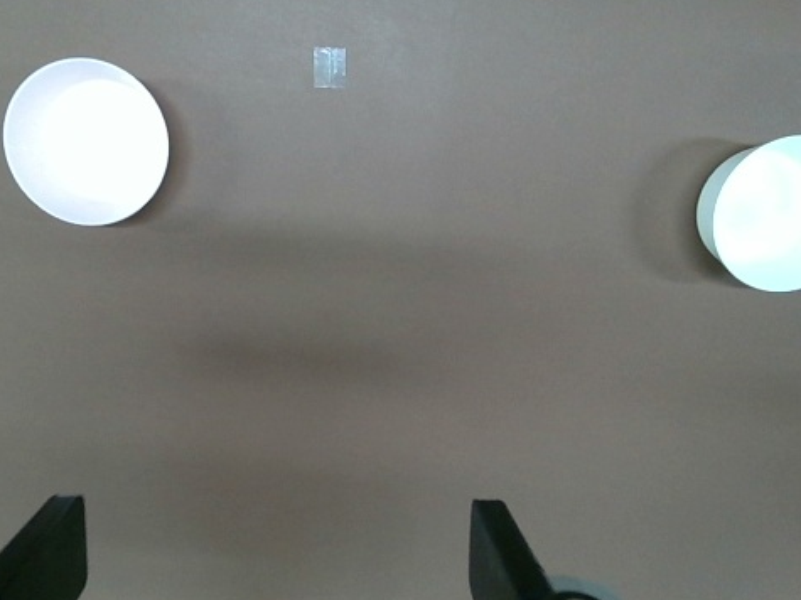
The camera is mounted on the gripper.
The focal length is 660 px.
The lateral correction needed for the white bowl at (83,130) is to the left.
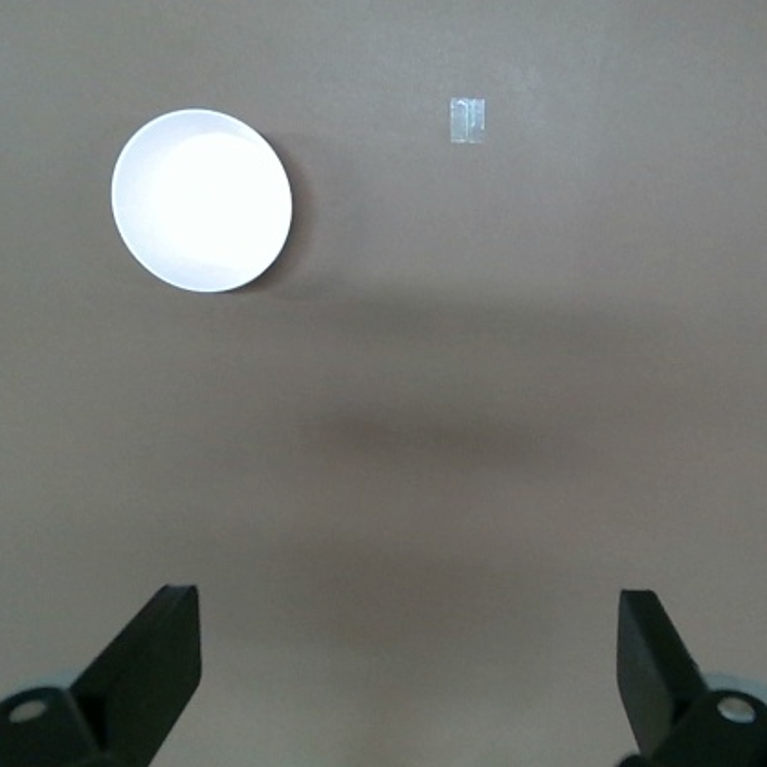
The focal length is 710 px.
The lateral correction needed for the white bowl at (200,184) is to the left.
